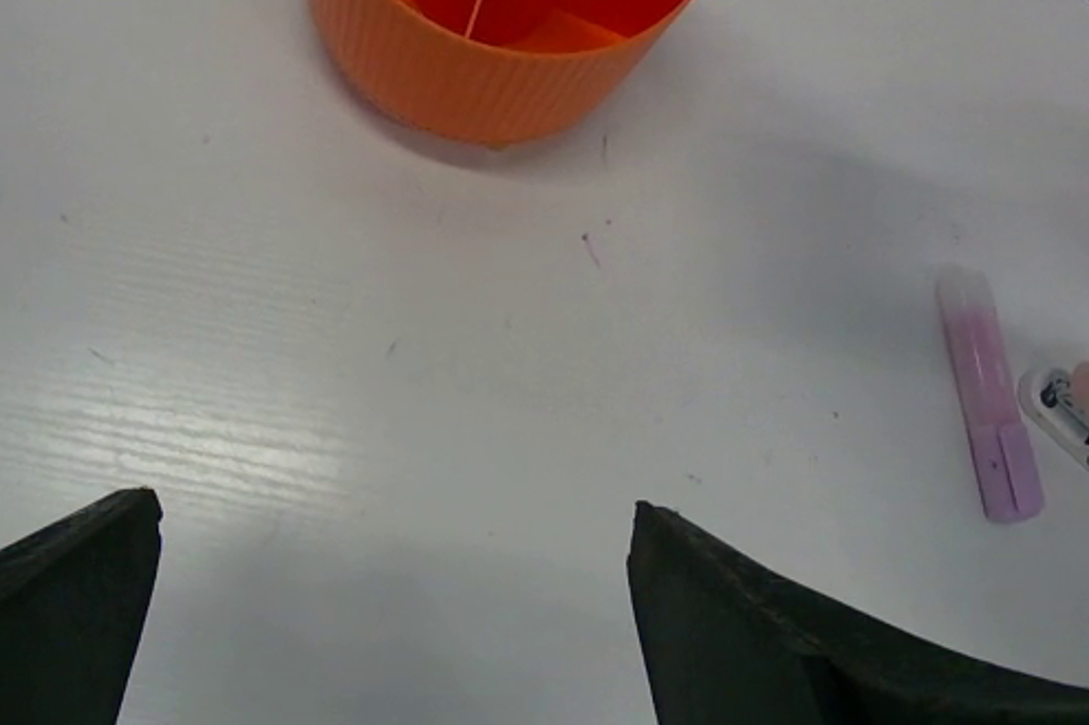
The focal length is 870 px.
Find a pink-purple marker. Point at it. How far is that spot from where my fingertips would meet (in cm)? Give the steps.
Where the fingertips would meet: at (387, 517), depth ~ 14.9 cm
Pink-purple marker: at (1012, 499), depth ~ 39.1 cm
Ahead = object depth - fingertip depth = 39.1 - 14.9 = 24.2 cm
Right of the fingertips ~ 27.5 cm
Down from the fingertips ~ 1.9 cm
Straight-line distance = sqrt(ahead**2 + right**2 + down**2) = sqrt(24.2**2 + 27.5**2 + 1.9**2) = 36.7 cm
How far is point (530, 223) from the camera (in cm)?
38.0
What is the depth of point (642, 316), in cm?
38.4
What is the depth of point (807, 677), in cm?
7.8
